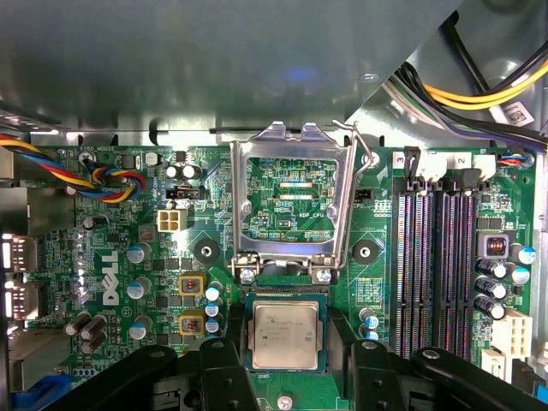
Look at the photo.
[INFO] the spot at pixel [278, 57] z-depth (millimetres): 78
[INFO] nearest to cam (the spot at pixel [487, 42]|the spot at pixel [275, 116]): spot at pixel [275, 116]
[INFO] true distance the spot at pixel [487, 42] to the spot at pixel [211, 51] (millimetres): 158
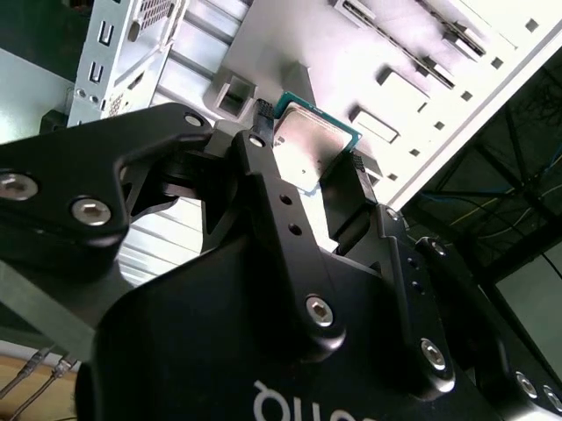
[INFO] the spot at pixel [149, 288] z-depth (millimetres): 63
[INFO] nearest to cam (the spot at pixel [381, 405]|the spot at pixel [82, 82]): spot at pixel [381, 405]
[INFO] true distance the spot at pixel [45, 147] to the spot at pixel [227, 330] (millimetres): 53
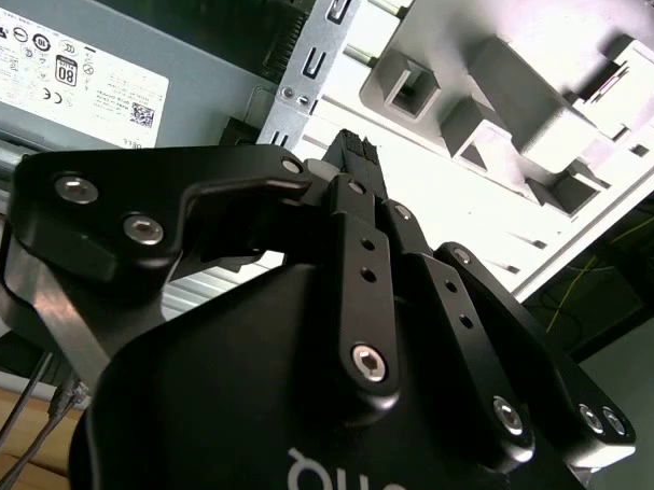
[INFO] the spot at pixel [79, 200] z-depth (millimetres): 73
[INFO] nearest to cam (the spot at pixel [359, 50]|the spot at pixel [375, 302]): spot at pixel [375, 302]
[INFO] true distance the spot at pixel [156, 86] to the spot at pixel [79, 200] (millimetres): 130
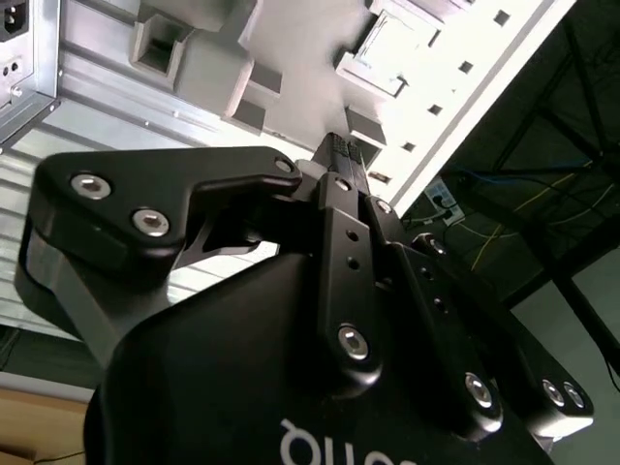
[INFO] the spot at pixel [503, 284] z-depth (millimetres): 1727
[INFO] nearest to cam (the spot at pixel [613, 105]|the spot at pixel [68, 57]): spot at pixel [68, 57]
[INFO] true distance the spot at pixel [151, 89] to the spot at pixel [68, 57] (millimetres): 64
